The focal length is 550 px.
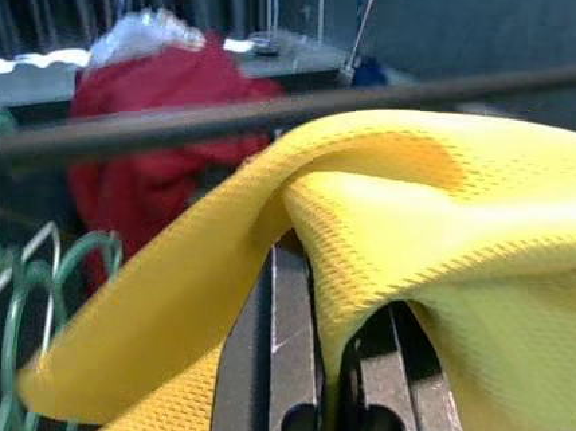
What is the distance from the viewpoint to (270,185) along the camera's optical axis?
0.305ft

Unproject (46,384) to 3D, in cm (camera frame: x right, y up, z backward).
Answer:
(-5.7, -4.0, -13.1)

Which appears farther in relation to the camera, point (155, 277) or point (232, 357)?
point (155, 277)

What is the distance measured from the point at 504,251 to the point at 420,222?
0.012 metres

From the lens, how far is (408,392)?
2.70 inches

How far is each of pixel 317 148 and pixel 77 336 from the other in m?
0.073

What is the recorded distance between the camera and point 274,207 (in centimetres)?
9.7

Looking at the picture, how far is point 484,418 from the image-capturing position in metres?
0.095

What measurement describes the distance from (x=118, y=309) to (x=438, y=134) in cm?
7.4

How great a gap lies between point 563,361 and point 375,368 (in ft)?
0.133

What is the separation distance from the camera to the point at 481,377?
8.9 cm

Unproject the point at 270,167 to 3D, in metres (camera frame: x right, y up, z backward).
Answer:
(-0.003, 0.008, -0.093)

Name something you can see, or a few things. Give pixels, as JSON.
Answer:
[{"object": "yellow shirt", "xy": [445, 216]}]

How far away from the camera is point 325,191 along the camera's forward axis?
0.284ft

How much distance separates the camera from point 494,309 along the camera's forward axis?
82mm

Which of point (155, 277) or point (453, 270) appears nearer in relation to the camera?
point (453, 270)

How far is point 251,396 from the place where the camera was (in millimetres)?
70
